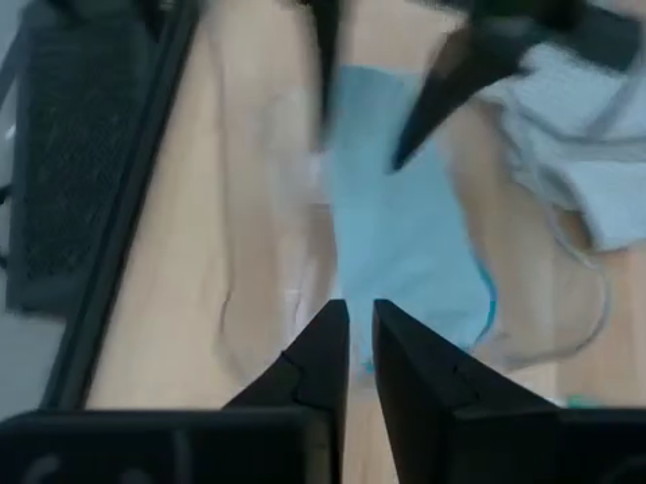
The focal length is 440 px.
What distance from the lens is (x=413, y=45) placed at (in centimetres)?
36.0

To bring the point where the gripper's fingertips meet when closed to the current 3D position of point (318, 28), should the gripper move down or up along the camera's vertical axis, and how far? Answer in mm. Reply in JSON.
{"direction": "up", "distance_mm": 108}

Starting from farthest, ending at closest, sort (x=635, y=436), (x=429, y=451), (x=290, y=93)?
(x=290, y=93) > (x=429, y=451) > (x=635, y=436)

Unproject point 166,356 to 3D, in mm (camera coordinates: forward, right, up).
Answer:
(291, -105, -77)

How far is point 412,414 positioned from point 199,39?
0.390 m

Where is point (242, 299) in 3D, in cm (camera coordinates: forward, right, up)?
(30.0, -5.5, -3.9)

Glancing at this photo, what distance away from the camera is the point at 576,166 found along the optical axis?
0.281 m

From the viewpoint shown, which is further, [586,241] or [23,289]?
[23,289]

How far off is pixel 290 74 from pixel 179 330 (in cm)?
22.0

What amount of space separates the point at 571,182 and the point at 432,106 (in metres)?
0.139

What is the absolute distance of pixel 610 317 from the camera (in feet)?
0.904

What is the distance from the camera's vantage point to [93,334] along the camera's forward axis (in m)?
0.291

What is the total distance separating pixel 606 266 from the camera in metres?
0.286

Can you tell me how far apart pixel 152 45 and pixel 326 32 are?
0.839 ft

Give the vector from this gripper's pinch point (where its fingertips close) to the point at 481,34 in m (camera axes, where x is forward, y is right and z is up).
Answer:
(0.059, 0.052, 0.100)

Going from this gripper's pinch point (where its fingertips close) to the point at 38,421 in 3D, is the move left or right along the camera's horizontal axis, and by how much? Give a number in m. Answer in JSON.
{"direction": "left", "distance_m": 0.032}

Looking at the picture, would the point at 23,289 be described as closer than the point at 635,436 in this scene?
No

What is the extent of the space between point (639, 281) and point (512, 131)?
131 millimetres

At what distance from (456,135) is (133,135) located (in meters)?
0.245

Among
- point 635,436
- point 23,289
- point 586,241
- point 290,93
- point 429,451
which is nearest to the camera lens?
point 635,436

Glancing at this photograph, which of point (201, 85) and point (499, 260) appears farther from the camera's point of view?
point (201, 85)

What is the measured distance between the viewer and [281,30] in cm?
37.7

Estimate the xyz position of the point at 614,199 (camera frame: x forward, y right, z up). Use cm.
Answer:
(27.9, 18.8, 2.7)

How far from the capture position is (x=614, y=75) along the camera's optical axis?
0.308m

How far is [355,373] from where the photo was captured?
0.277 m

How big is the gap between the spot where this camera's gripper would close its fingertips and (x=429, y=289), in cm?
18.4

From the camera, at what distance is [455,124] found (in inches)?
13.05
